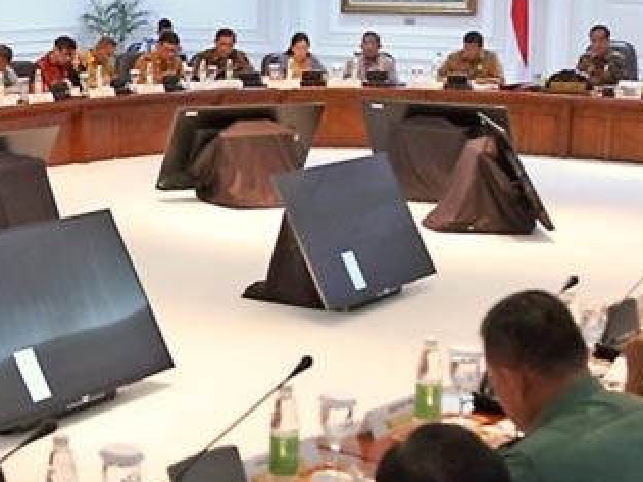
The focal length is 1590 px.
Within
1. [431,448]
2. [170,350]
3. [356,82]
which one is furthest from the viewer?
[356,82]

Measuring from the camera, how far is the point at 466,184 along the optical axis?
392 inches

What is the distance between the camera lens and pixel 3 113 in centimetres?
1131

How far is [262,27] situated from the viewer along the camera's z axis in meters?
17.1

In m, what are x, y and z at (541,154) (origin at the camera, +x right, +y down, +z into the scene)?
(1.78, -0.70, 13.32)

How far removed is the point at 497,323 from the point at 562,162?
10.3 meters

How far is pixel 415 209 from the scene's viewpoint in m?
10.8

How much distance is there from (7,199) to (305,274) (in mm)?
1870

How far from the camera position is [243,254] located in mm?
9152

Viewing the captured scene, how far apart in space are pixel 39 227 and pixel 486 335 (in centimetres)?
295

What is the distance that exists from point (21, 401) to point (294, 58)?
854cm

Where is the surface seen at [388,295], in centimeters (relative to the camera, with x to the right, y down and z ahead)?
(33, 27, 810)

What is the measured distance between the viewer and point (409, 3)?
53.8 ft

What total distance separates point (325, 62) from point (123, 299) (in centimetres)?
1111

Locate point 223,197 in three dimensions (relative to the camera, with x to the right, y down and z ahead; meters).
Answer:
(-0.66, -0.29, 10.69)

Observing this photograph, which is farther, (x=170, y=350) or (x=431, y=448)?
(x=170, y=350)

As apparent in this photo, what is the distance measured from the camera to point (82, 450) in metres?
5.53

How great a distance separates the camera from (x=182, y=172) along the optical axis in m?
11.1

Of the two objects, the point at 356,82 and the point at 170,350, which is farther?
the point at 356,82

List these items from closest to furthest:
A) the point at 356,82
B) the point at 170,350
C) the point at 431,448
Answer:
the point at 431,448 → the point at 170,350 → the point at 356,82

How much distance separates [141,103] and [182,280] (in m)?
4.50

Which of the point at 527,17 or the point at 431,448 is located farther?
the point at 527,17

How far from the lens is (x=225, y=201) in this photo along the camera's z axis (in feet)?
35.0
